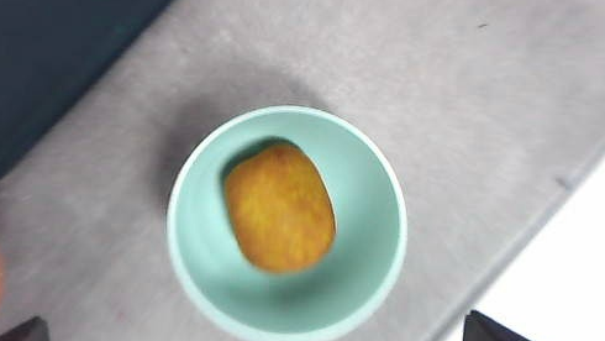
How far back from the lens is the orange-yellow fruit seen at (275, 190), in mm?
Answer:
It's about 292mm away.
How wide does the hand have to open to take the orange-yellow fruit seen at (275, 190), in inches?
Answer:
Around 2.1in, I'd say.
